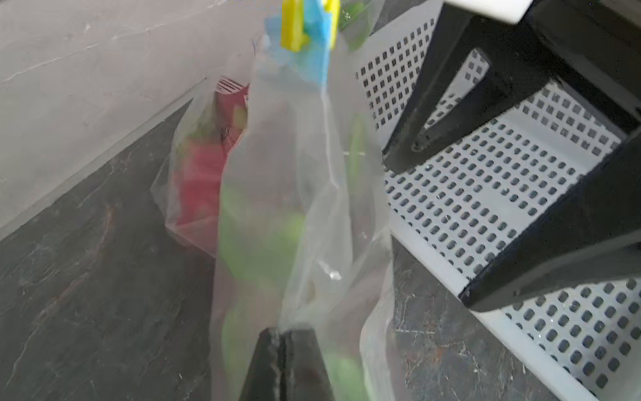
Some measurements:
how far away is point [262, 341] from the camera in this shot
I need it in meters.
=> around 0.092 meters
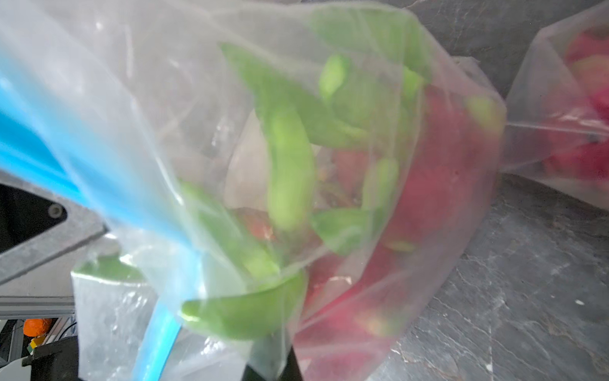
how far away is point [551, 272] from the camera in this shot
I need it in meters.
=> around 0.199 meters
